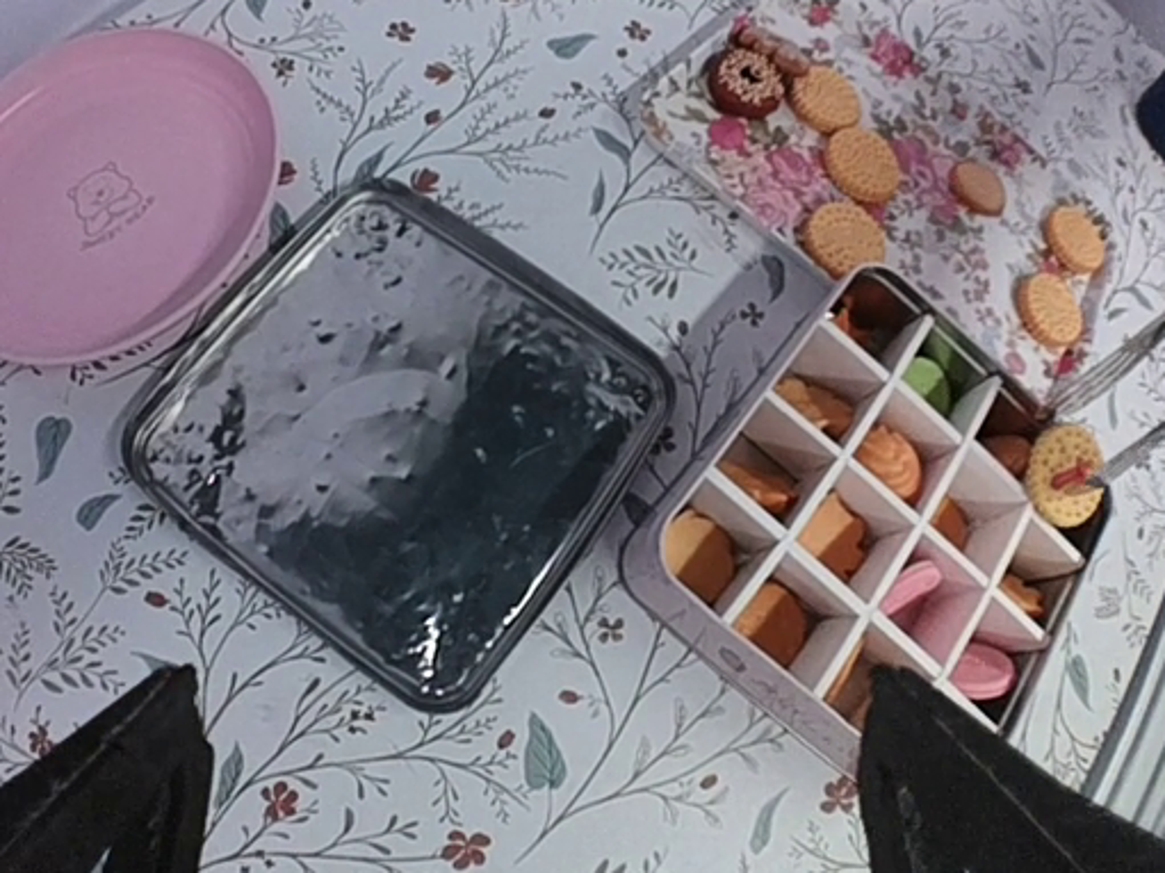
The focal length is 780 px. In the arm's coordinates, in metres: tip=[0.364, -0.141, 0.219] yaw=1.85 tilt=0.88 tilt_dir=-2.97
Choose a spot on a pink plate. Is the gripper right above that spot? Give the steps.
Pink plate: pixel (99, 190)
Spot straight below the gripper: (462, 682)
Error right in the picture ≈ -0.195 m
Error up in the picture ≈ 0.218 m
Picture right, in the arm's axes = (cos(yaw), sin(yaw)) = (cos(1.85), sin(1.85)) = (-0.276, 0.961)
Picture up, in the arm's axes = (-sin(yaw), cos(yaw)) = (-0.961, -0.276)
Move = error right × picture right + error up × picture up = -0.195 × (-0.276, 0.961) + 0.218 × (-0.961, -0.276) = (-0.156, -0.248) m
Target = tip + move = (0.364, -0.141) + (-0.156, -0.248) = (0.208, -0.389) m
Distance to move = √((-0.156)² + (-0.248)²) = 0.293 m
Lined up (within 0.02 m)? 0.293 ≥ 0.02, so no
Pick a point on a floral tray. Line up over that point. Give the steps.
Floral tray: pixel (960, 258)
Spot straight below the gripper: (462, 682)
Error right in the picture ≈ 0.280 m
Error up in the picture ≈ 0.214 m
Picture right, in the arm's axes = (cos(yaw), sin(yaw)) = (cos(1.85), sin(1.85)) = (-0.276, 0.961)
Picture up, in the arm's axes = (-sin(yaw), cos(yaw)) = (-0.961, -0.276)
Move = error right × picture right + error up × picture up = 0.280 × (-0.276, 0.961) + 0.214 × (-0.961, -0.276) = (-0.283, 0.210) m
Target = tip + move = (0.364, -0.141) + (-0.283, 0.210) = (0.081, 0.069) m
Distance to move = √((-0.283)² + 0.210²) = 0.352 m
Already lined up (within 0.02 m)? 0.352 ≥ 0.02, so no
